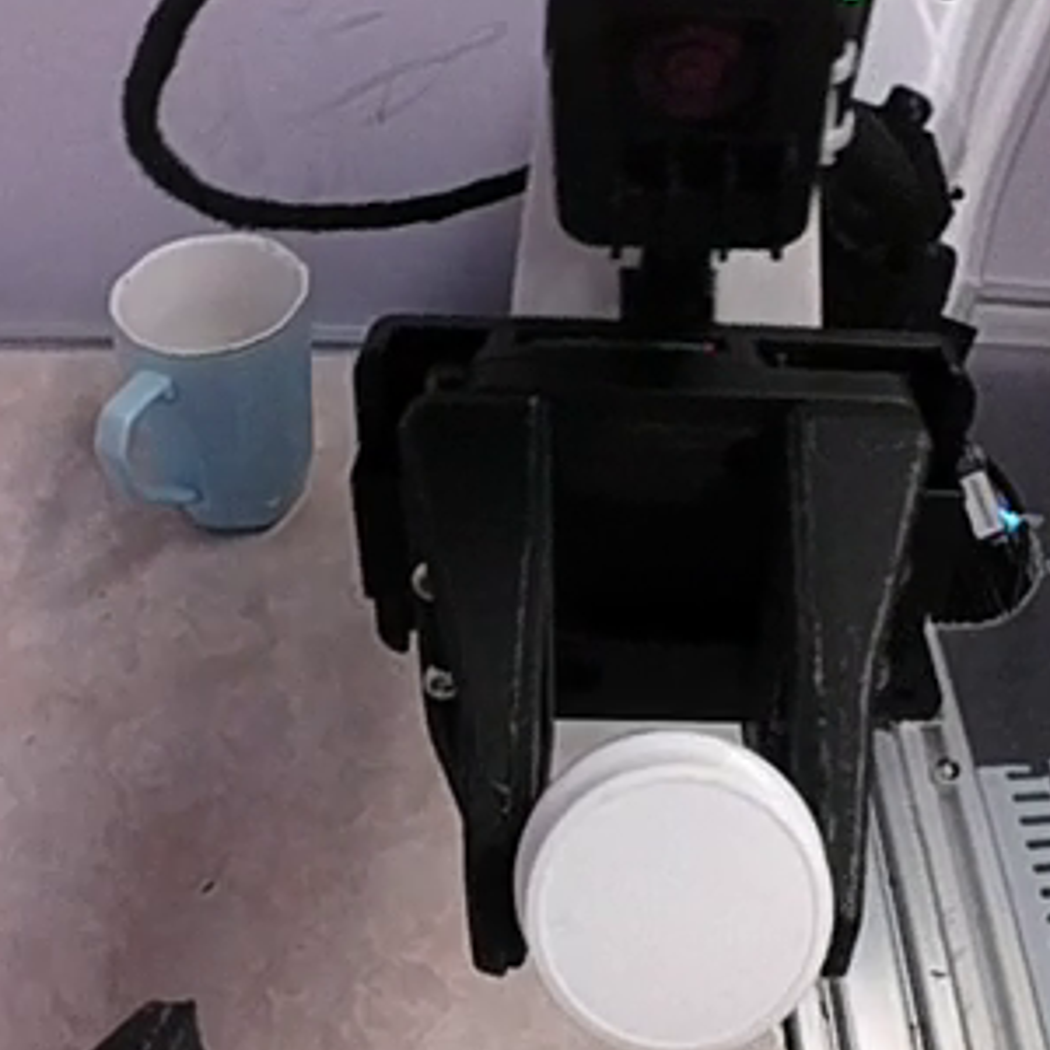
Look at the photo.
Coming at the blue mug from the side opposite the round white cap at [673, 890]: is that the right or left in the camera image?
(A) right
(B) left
(B) left
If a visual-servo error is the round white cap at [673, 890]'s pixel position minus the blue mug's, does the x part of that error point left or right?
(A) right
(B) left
(A) right
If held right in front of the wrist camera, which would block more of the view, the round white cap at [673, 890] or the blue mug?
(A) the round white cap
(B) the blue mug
(B) the blue mug
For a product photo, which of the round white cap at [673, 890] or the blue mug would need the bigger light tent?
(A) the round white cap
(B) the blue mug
(B) the blue mug
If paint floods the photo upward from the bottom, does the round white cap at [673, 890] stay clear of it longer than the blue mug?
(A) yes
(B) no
(B) no
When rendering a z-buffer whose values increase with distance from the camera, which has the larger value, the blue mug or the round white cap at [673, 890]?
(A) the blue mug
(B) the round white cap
(A) the blue mug
